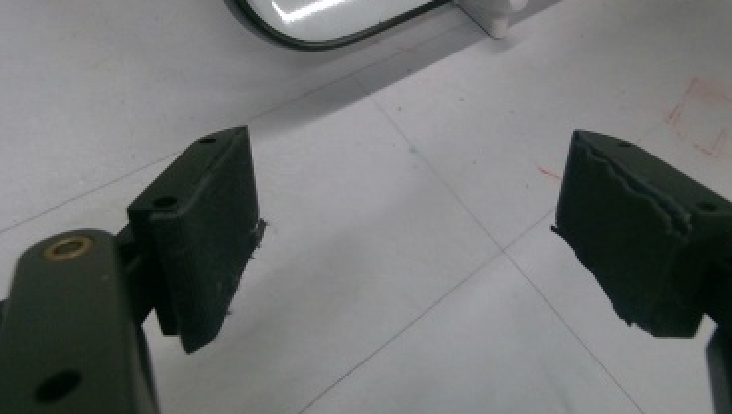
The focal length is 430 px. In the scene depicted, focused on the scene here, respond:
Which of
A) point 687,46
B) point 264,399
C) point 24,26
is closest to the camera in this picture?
point 264,399

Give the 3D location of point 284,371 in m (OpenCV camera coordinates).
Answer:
(-0.023, 0.047, 0.125)

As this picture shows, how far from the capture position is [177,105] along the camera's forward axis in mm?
160

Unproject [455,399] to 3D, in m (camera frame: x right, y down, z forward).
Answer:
(0.026, 0.057, 0.127)

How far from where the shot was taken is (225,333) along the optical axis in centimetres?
12.8

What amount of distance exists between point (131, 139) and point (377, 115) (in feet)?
0.292

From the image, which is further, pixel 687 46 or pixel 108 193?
pixel 687 46

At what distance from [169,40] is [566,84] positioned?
17.2 cm

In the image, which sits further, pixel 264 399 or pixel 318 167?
pixel 318 167

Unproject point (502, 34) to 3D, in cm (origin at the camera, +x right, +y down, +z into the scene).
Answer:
(6.5, -8.1, 19.8)

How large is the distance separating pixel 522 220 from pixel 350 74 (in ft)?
0.297

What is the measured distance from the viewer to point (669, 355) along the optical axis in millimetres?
142

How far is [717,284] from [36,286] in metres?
0.107

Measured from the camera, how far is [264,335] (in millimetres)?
129

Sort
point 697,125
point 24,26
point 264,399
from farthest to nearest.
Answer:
1. point 697,125
2. point 24,26
3. point 264,399

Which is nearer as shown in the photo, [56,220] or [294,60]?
[56,220]

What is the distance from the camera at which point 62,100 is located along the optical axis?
0.155m

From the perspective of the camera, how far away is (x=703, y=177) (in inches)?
7.09

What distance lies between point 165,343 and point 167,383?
0.42 inches

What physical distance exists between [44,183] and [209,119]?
5.5 cm

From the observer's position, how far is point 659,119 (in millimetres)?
192

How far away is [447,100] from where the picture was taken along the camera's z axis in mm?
179

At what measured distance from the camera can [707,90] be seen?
8.10 inches
